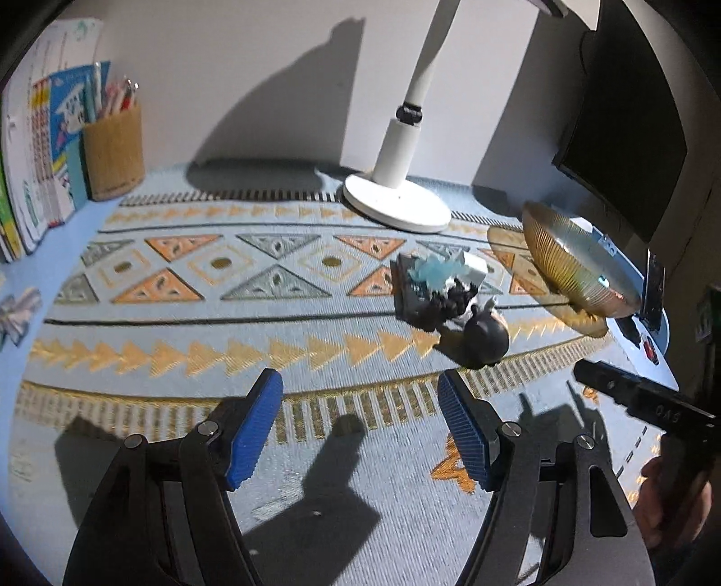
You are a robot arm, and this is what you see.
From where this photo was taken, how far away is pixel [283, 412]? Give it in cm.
roughly 14.2 centimetres

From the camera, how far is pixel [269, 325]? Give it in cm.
roughly 18.2 centimetres

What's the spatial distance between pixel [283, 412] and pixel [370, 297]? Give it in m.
roughly 0.118 metres

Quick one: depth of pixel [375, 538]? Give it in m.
roughly 0.101 metres

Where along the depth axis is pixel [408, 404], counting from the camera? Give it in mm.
roughly 164 millimetres

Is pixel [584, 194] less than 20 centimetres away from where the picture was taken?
no

